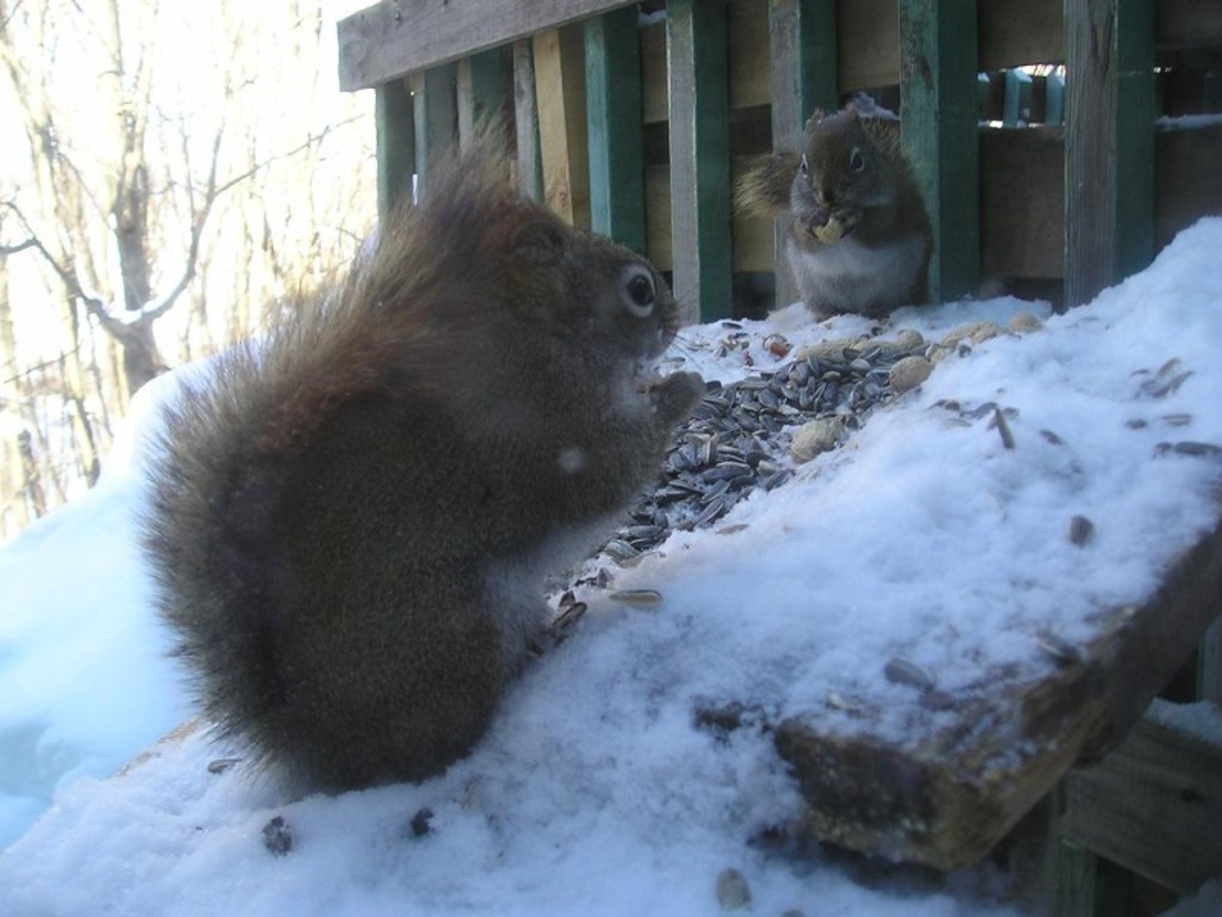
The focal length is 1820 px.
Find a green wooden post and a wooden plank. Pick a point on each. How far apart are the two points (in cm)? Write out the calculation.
Green wooden post: at (616, 126), depth: about 220.5 cm
Wooden plank: at (562, 123), depth: about 229.3 cm
Difference across the image: about 7.0 cm
Depth difference = 229.3 - 220.5 = 8.8 cm
Distance = sqrt(difference across the image^2 + depth difference^2) = sqrt(7.0^2 + 8.8^2) = 11.2 cm
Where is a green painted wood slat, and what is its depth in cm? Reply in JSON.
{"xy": [394, 144], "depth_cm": 260.5}
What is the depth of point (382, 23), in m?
2.495
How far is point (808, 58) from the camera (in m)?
2.000
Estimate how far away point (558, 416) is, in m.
1.343
